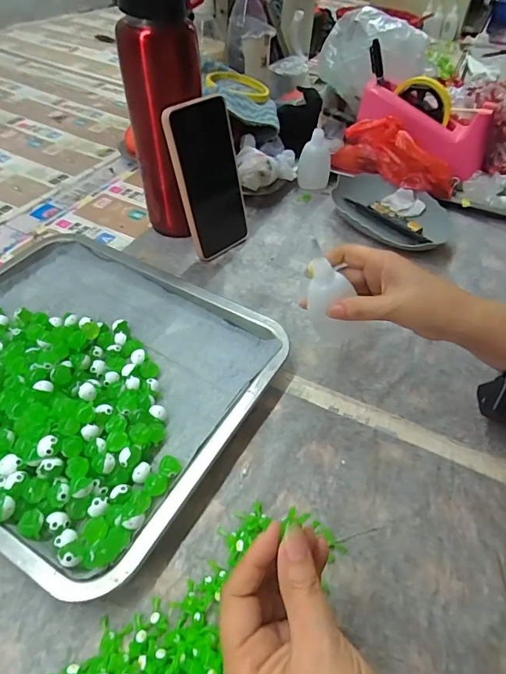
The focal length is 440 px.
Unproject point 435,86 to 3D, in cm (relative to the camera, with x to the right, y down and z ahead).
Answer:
(25.6, -35.1, 58.5)

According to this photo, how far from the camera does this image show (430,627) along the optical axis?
0.900ft

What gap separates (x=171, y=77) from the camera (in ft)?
1.37

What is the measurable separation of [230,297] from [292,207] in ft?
0.62

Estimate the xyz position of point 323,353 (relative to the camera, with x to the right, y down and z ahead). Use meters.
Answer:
(0.069, 0.016, 0.419)

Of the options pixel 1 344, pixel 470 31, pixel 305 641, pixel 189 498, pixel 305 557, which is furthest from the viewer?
pixel 470 31

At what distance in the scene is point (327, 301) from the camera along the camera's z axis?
359 mm

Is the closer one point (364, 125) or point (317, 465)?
point (317, 465)

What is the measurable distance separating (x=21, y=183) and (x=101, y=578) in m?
0.53

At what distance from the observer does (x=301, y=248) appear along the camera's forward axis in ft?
1.72

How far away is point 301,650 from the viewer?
0.650ft

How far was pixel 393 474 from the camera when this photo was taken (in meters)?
0.34

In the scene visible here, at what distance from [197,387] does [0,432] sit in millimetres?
150

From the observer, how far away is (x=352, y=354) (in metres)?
0.42

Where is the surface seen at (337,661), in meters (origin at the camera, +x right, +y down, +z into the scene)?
(0.037, 0.142, 0.194)

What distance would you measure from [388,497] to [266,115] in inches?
19.52

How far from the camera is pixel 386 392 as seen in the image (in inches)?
15.28

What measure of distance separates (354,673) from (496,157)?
26.22 inches

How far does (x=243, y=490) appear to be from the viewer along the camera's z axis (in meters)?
0.33

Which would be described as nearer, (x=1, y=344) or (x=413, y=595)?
(x=413, y=595)

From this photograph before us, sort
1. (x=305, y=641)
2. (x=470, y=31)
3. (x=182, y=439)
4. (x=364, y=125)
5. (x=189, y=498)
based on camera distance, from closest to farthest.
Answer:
1. (x=305, y=641)
2. (x=189, y=498)
3. (x=182, y=439)
4. (x=364, y=125)
5. (x=470, y=31)

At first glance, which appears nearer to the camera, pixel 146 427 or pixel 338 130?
pixel 146 427

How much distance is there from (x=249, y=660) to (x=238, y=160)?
0.51m
